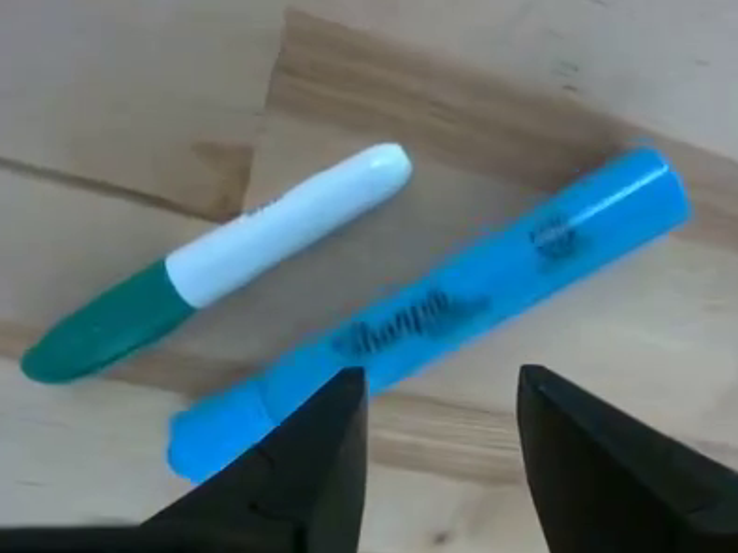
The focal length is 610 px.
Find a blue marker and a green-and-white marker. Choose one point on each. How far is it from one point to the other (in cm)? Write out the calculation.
Blue marker: at (438, 318), depth ≈ 12.0 cm
Green-and-white marker: at (223, 269), depth ≈ 11.6 cm
Gap in the image plane ≈ 4.2 cm
Depth gap = 12.0 − 11.6 = 0.4 cm
Total distance = √(gap in the image plane² + depth gap²) = √(4.2² + 0.4²) = 4.2 cm
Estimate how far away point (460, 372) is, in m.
0.146
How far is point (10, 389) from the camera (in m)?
0.135
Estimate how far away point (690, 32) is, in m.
0.115
